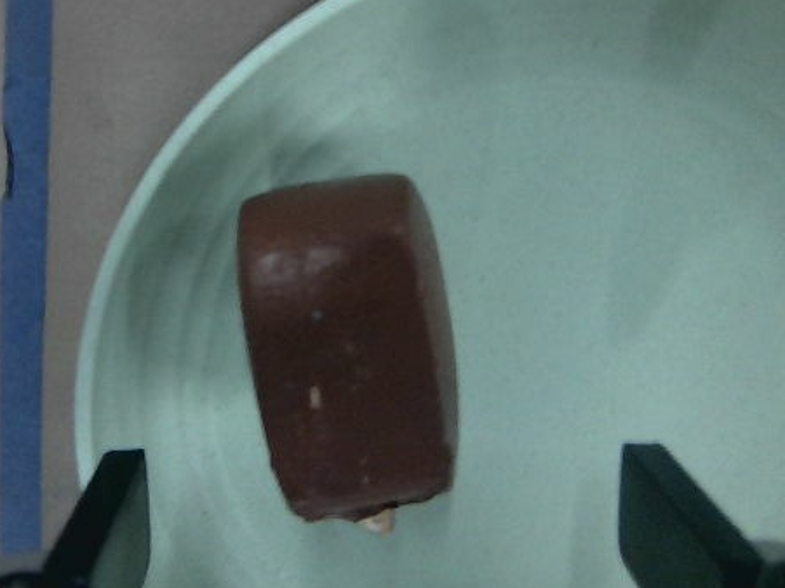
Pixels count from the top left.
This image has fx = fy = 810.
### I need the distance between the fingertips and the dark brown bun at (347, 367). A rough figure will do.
~4 cm

